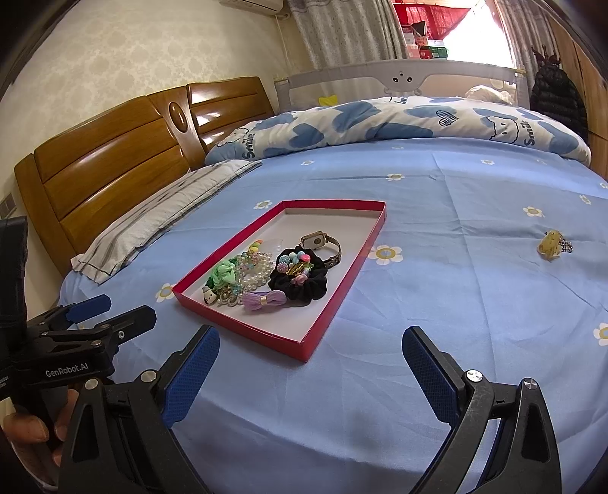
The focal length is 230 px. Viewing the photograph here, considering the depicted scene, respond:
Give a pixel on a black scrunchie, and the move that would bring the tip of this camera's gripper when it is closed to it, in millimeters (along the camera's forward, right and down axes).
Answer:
(300, 283), offset (120, -10, -13)

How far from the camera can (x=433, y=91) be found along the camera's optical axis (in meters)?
1.086

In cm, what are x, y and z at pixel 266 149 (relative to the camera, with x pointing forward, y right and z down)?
(92.3, -18.3, -48.5)

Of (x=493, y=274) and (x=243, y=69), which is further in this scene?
(x=243, y=69)

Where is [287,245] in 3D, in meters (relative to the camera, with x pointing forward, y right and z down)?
(0.359, -0.033, -0.024)

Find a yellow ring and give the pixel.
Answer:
(553,245)

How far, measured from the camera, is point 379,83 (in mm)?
1197

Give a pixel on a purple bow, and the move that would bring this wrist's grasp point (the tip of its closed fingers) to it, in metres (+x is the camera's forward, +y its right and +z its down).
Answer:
(264, 299), offset (0.110, -0.047, 0.003)

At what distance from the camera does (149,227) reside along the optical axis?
0.536 m

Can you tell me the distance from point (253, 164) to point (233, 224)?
504 mm

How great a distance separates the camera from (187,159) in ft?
3.276

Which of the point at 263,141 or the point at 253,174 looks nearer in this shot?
the point at 253,174

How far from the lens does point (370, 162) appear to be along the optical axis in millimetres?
612

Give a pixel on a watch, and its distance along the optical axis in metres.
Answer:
(321,243), 0.330 metres

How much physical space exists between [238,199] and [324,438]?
0.598 metres

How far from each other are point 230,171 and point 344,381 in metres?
0.827

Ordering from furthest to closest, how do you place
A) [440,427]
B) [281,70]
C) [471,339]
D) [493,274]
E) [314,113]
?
[281,70], [314,113], [493,274], [471,339], [440,427]

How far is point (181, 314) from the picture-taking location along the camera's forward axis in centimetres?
26.5

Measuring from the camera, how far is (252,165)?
0.859m

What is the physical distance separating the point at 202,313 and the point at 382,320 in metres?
0.196

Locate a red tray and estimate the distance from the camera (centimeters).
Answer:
(342, 293), 23.3 centimeters

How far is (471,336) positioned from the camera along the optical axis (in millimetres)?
162
